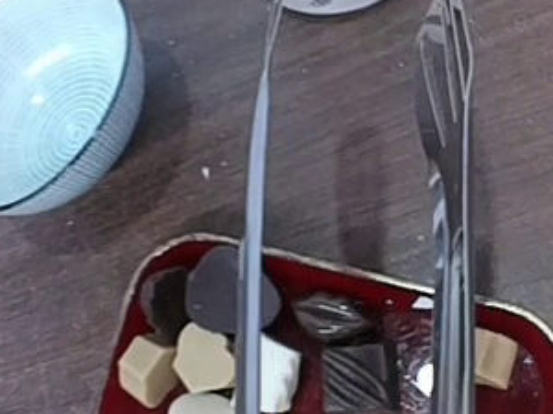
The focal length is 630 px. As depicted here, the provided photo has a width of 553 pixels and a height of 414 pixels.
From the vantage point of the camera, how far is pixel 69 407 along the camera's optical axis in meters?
0.26

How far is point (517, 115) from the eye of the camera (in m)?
0.24

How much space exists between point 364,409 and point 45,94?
206 mm

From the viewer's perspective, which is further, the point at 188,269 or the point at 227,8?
the point at 227,8

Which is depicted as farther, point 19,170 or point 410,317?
point 19,170

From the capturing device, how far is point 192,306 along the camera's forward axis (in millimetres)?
223

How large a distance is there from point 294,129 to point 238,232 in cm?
4.9

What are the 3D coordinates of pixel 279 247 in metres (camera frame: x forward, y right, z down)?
(0.249, 0.001, 0.016)

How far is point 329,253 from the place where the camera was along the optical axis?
9.55 inches

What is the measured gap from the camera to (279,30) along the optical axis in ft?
0.93

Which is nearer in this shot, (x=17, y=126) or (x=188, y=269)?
(x=188, y=269)

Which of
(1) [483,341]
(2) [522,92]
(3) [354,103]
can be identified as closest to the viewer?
(1) [483,341]

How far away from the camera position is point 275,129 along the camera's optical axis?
26.6 cm

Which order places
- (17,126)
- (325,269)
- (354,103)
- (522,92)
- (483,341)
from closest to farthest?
1. (483,341)
2. (325,269)
3. (522,92)
4. (354,103)
5. (17,126)

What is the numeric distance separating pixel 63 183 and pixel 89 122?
0.07 meters

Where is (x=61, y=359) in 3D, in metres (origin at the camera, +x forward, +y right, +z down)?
(0.264, -0.097, 0.068)

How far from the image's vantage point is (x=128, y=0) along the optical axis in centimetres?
31.9

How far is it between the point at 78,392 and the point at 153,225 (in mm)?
81

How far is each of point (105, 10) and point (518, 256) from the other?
0.637 feet

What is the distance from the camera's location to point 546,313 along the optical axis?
21.0 cm

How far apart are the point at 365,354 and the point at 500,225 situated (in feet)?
0.23

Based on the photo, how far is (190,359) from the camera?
225 millimetres

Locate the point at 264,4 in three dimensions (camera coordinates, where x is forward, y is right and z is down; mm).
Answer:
(290, -7, -97)
